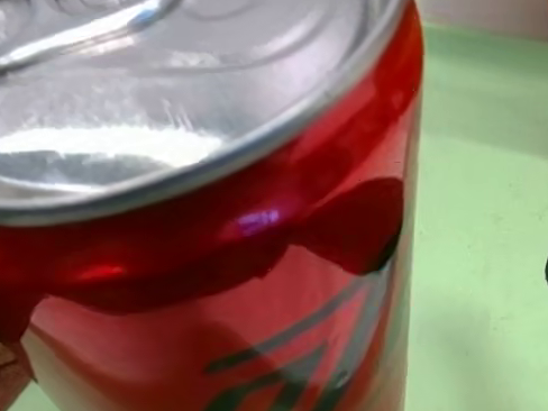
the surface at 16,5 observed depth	3 inches
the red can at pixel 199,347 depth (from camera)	3 inches
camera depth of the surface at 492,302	8 inches
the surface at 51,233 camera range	2 inches
